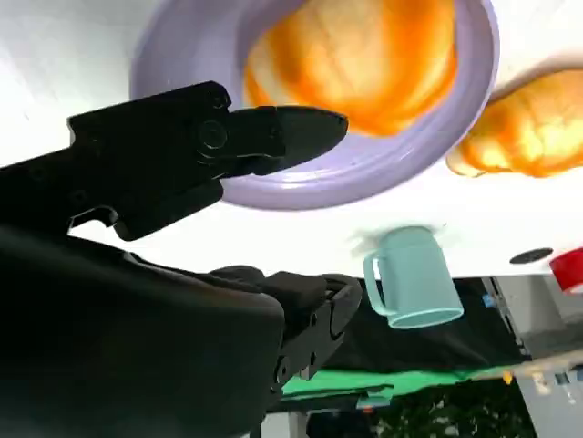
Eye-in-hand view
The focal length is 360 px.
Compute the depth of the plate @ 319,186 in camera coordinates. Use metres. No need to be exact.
I'd say 0.28 metres.

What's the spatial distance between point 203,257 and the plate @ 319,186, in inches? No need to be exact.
Looks like 8 inches.

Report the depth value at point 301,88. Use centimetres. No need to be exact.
17 centimetres from the camera.

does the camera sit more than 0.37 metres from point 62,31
nope

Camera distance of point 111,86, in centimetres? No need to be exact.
About 20 centimetres.

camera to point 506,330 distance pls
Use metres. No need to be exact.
Close to 0.96 metres.

